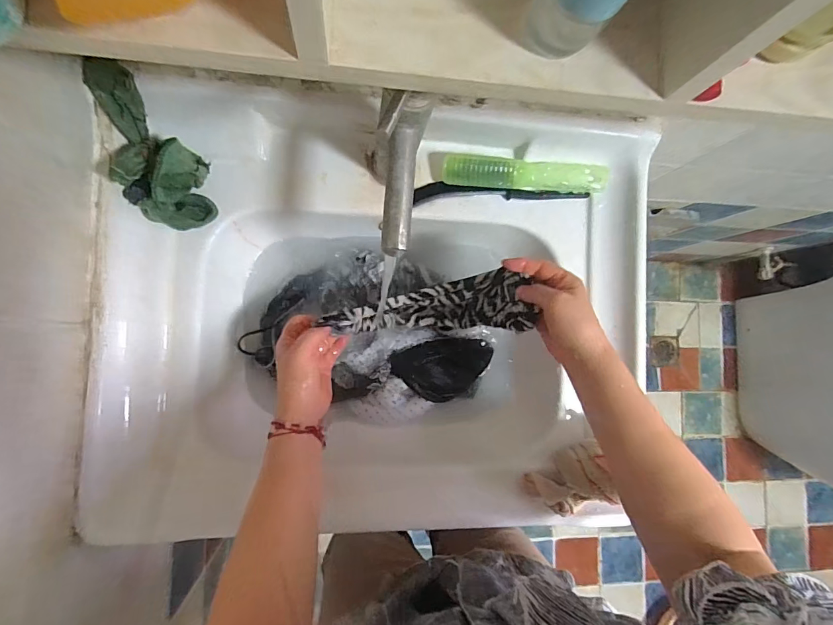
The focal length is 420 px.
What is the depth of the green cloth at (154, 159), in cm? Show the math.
Edges: (82, 59), (216, 217)
Actual size ≈ 21.0 cm
Size in pixels = √((216 - 82)² + (217 - 59)²) = 207 px
Distance from the camera = focal length · actual size / size in pixels = 420 · 21.0 / 207 = 42.6 cm
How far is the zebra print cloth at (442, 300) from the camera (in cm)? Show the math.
Edges: (316, 321), (540, 318)
Actual size ≈ 26.3 cm
Size in pixels = √((540 - 316)² + (321 - 318)²) = 224 px
Distance from the camera = focal length · actual size / size in pixels = 420 · 26.3 / 224 = 49.3 cm
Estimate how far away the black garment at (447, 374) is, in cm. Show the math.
Edges: (390, 374), (491, 345)
Actual size ≈ 14.1 cm
Size in pixels = √((491 - 390)² + (374 - 345)²) = 105 px
Distance from the camera = focal length · actual size / size in pixels = 420 · 14.1 / 105 = 56.4 cm
